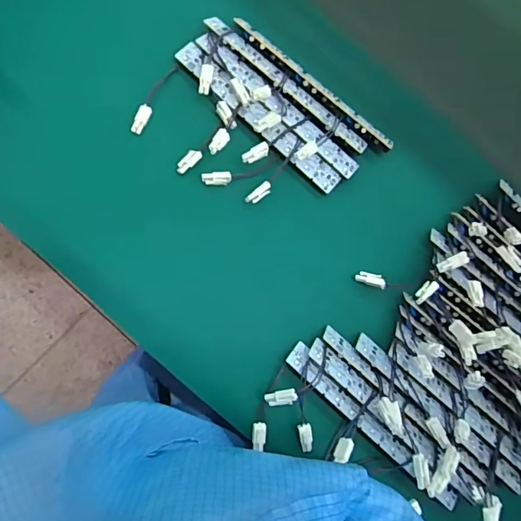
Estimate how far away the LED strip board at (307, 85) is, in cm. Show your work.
Opposite edges: (232, 21), (390, 150)
Actual span ~ 19.4 cm
Apparent span = sqrt((390 - 232)**2 + (150 - 21)**2) = 204 px
Focal length ~ 460 px
Distance from the camera = focal length * actual span / apparent span = 460 * 19.4 / 204 = 43.7 cm
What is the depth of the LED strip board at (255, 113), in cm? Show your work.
Opposite edges: (185, 45), (339, 183)
Actual span ~ 19.5 cm
Apparent span = sqrt((339 - 185)**2 + (183 - 45)**2) = 207 px
Distance from the camera = focal length * actual span / apparent span = 460 * 19.5 / 207 = 43.3 cm
